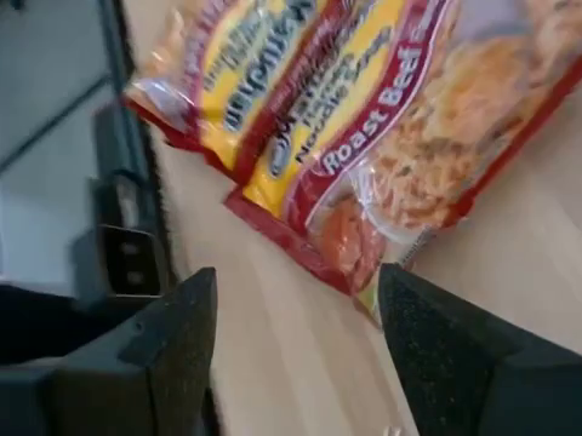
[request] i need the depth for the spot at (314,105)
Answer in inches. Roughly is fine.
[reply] 7 in.
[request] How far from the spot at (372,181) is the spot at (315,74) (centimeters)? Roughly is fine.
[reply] 6 cm.
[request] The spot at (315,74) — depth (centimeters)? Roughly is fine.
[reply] 19 cm.
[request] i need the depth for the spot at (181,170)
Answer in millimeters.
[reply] 271 mm.
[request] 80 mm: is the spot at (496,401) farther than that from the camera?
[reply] No.
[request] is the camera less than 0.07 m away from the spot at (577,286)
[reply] No.
